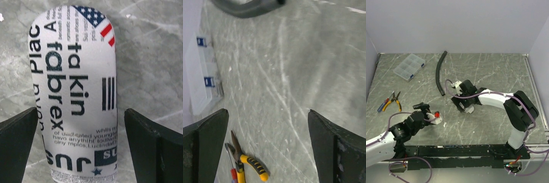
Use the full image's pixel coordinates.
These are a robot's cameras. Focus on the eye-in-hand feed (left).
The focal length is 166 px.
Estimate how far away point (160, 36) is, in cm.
13.6
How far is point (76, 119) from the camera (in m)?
0.118
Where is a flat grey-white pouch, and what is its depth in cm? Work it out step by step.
Pixel: (75, 87)
Edges: (34, 96), (116, 92)
Span in pixels = √((116 − 34)² + (96 − 92)²) = 82 px
Actual span ≈ 6.0 cm
Distance from the camera = focal length × actual span / span in pixels = 166 × 6.0 / 82 = 12.1 cm
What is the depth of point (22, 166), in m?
0.117
